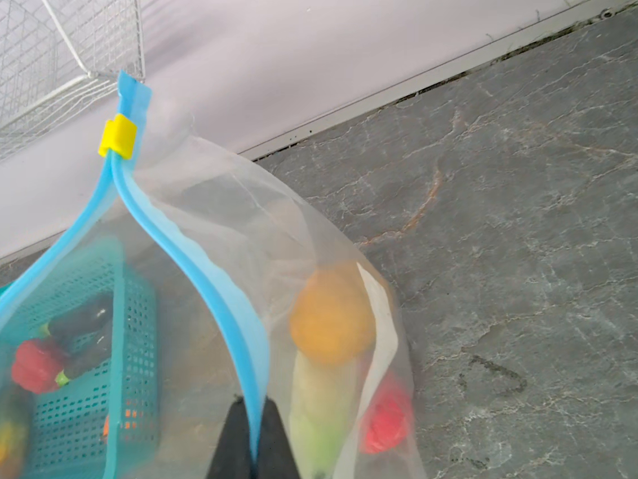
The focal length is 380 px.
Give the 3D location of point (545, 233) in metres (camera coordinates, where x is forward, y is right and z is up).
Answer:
(0.387, 0.198, 0.008)

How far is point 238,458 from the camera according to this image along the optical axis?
7.4 centimetres

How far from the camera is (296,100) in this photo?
0.496 meters

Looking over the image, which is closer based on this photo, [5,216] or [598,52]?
[598,52]

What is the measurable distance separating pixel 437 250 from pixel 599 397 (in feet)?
0.505

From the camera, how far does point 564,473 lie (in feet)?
1.095

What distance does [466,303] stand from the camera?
1.276ft

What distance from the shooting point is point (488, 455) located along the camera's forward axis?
350 mm

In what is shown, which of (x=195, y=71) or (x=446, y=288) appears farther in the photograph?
(x=195, y=71)

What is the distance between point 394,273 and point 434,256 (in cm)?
4.1

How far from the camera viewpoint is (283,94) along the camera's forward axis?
1.586ft

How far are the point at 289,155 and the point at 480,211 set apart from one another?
0.763ft

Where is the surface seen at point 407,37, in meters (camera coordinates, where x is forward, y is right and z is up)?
(0.451, 0.100, 0.221)

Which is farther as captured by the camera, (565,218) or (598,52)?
(598,52)

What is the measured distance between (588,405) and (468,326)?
91 millimetres

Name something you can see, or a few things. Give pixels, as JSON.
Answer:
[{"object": "yellow slider", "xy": [116, 136]}]

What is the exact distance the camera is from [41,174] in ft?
1.701

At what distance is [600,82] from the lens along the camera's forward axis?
1.358 feet
